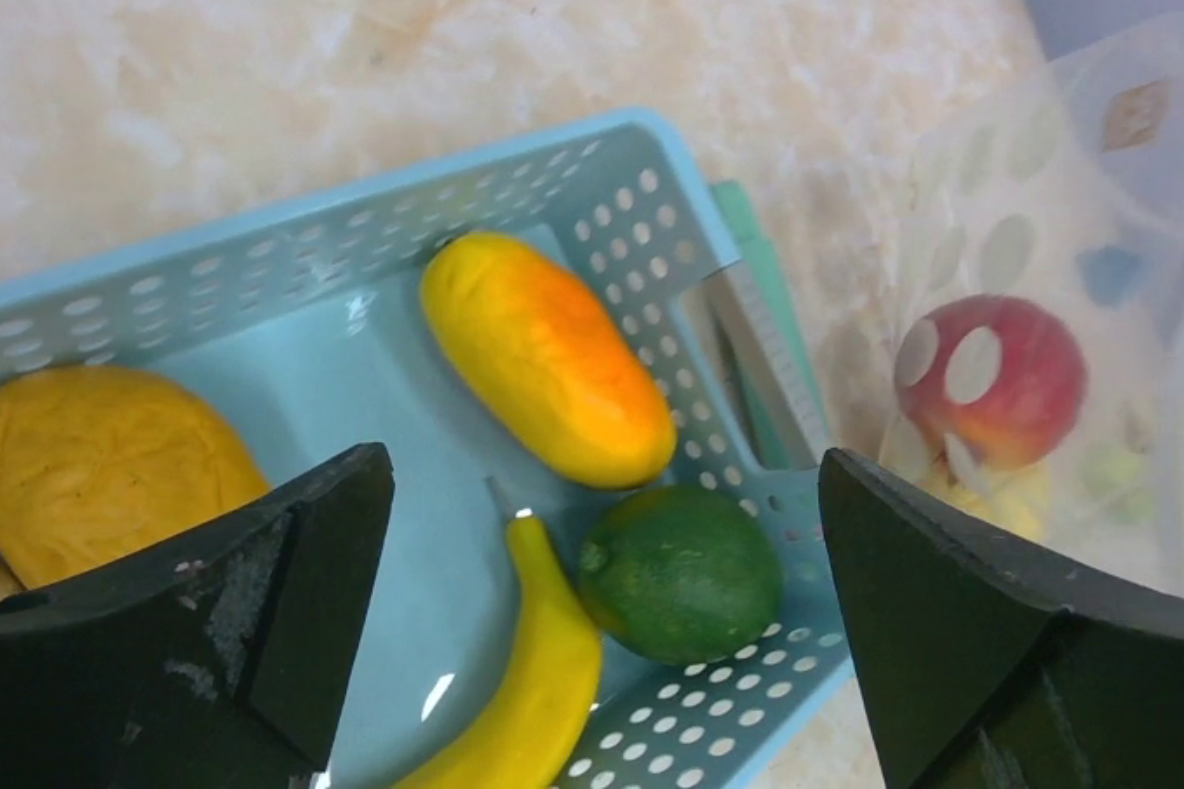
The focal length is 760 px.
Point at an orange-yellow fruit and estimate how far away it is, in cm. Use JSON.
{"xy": [538, 352], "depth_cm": 25.8}
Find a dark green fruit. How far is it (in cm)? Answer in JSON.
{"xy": [681, 566], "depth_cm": 25.1}
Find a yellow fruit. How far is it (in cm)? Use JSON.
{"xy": [107, 462], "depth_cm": 18.8}
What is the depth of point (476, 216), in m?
0.279
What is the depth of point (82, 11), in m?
0.261
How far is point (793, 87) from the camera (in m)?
0.438
